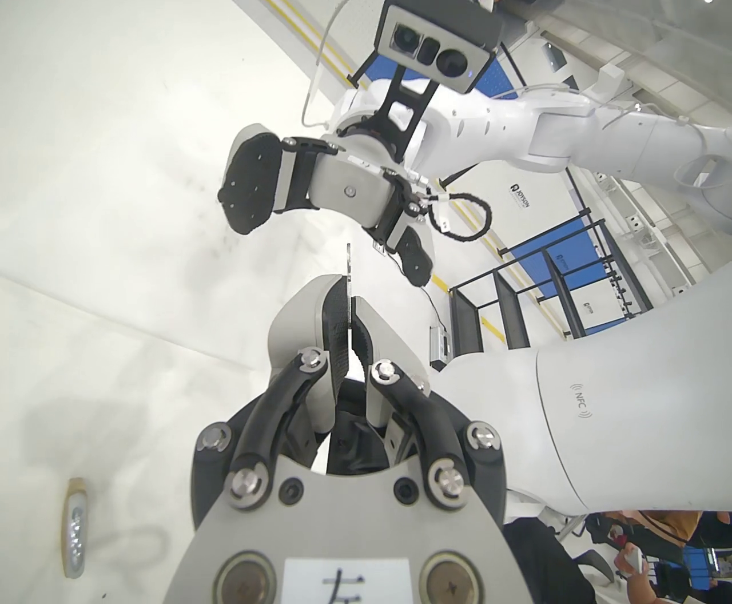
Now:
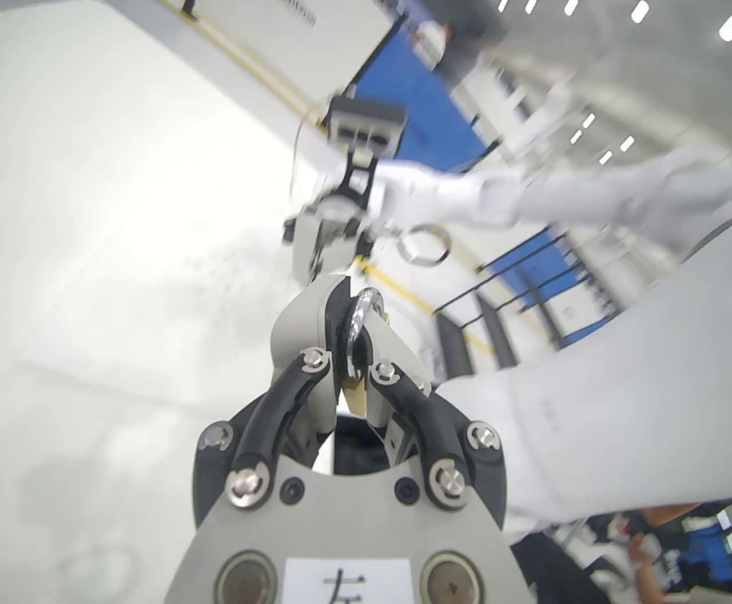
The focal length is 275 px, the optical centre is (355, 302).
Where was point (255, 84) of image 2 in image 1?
[285, 31]
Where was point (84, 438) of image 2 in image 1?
[54, 362]
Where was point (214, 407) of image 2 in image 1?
[208, 347]
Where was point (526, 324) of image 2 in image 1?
[542, 314]
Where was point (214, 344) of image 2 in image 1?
[213, 280]
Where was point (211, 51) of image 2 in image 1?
out of view
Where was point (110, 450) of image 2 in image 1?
[83, 379]
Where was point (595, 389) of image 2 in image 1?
[635, 376]
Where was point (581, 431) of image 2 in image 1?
[613, 420]
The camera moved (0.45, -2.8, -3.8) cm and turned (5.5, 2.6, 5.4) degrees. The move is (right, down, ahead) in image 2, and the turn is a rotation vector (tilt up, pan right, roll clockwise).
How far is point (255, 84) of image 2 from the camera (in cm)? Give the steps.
Match in image 1: (285, 31)
Lens distortion: too large to triangulate
Depth by eye ≈ 245.9 cm
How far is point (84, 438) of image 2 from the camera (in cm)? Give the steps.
Match in image 1: (54, 362)
Lens distortion: too large to triangulate
Depth by eye ≈ 18.4 cm
